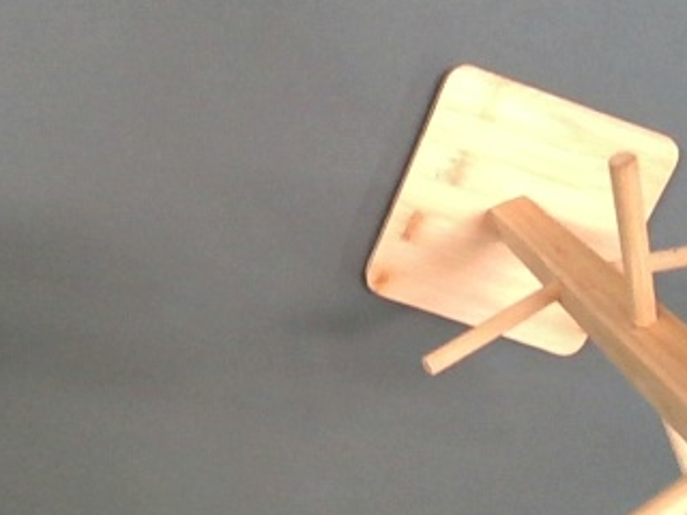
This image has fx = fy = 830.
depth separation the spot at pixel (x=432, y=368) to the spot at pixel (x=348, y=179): 0.14 meters
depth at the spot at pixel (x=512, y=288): 0.59 meters
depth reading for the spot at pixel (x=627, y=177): 0.32 meters
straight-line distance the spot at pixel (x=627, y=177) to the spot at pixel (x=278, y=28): 0.28 meters
